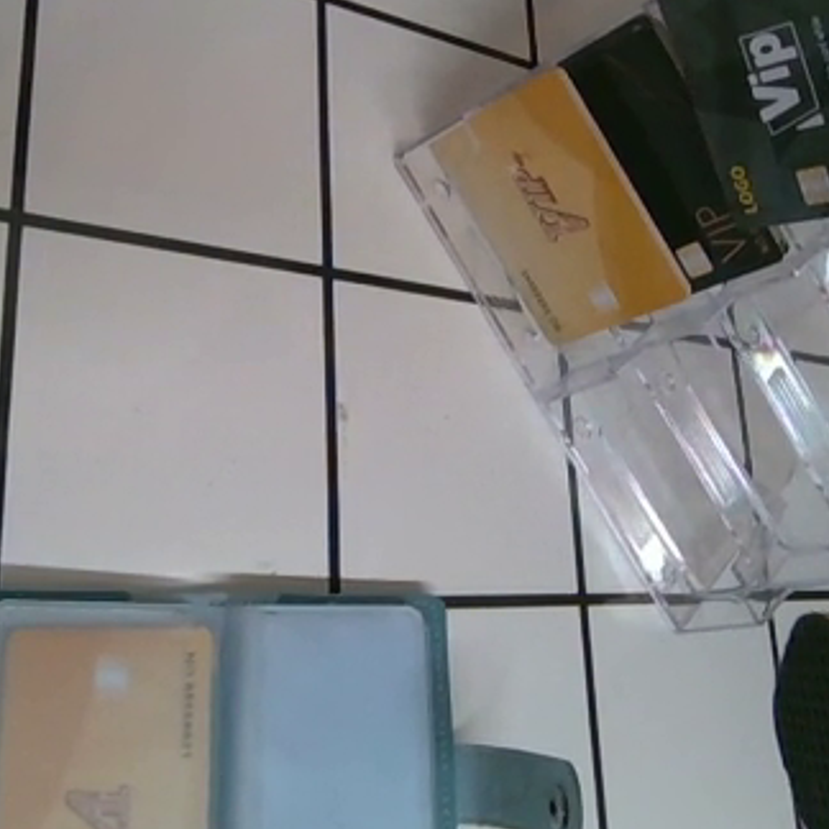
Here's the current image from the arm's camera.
[request] Is it wrong to say that the dark grey card at (791,55) sits left of the black card at (663,154) from the camera's point of view?
[reply] yes
[request] Would sliding the tan card at (98,725) a little rightward in the image bring it nearer to the black card at (663,154)?
[reply] yes
[request] If the camera photo were rotated 360 degrees, which side of the dark grey card at (791,55) would the gold card at (569,205) appear on: left or right?
[reply] left
[request] Suppose the image is rotated 180 degrees. Which of the dark grey card at (791,55) or the tan card at (98,725) would end up nearer the top edge?
[reply] the tan card
[request] If the tan card at (98,725) tows the gold card at (569,205) behind it, which way is the pair heading in the image, right or left?
[reply] left
